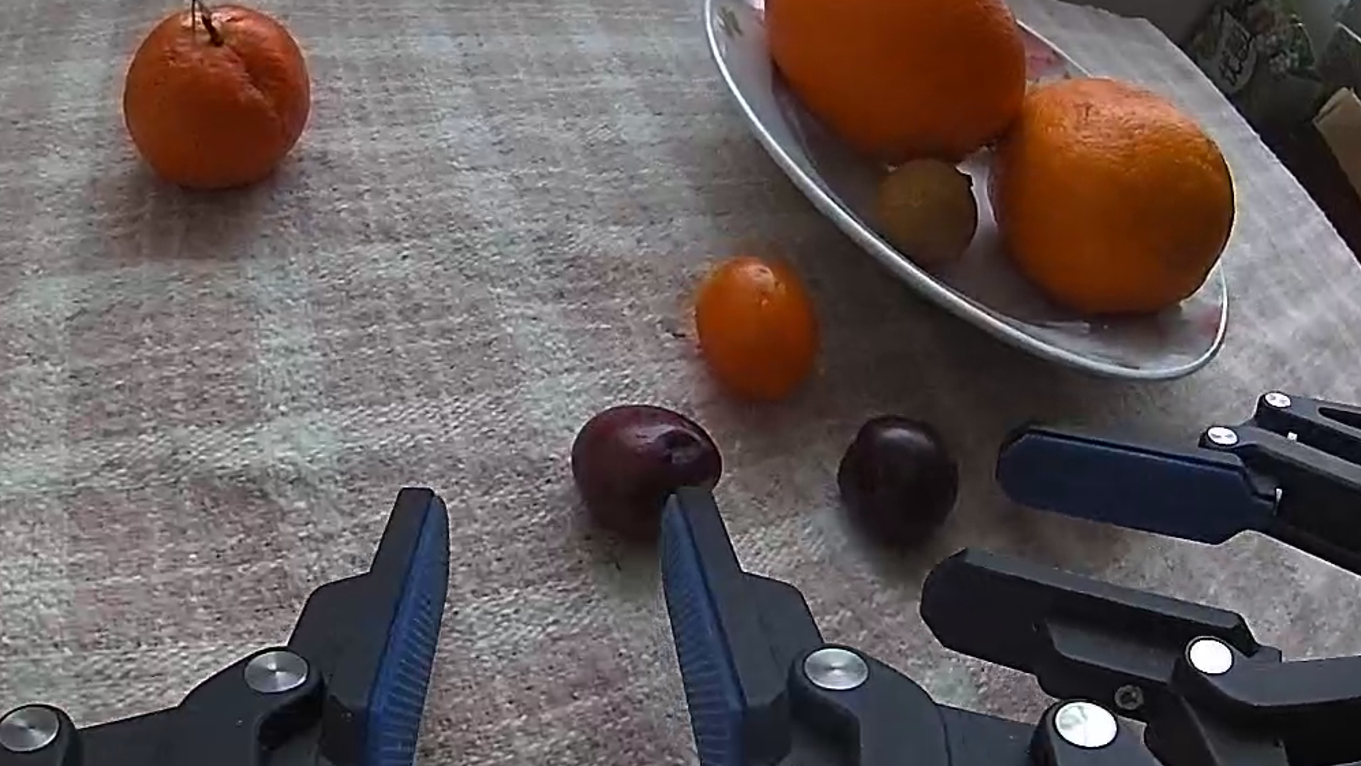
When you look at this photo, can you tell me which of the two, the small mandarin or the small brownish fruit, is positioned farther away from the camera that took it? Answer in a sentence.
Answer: I think the small brownish fruit.
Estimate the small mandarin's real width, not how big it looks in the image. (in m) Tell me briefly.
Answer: About 0.025 metres across.
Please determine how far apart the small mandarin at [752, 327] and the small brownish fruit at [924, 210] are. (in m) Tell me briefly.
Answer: approx 0.062 metres
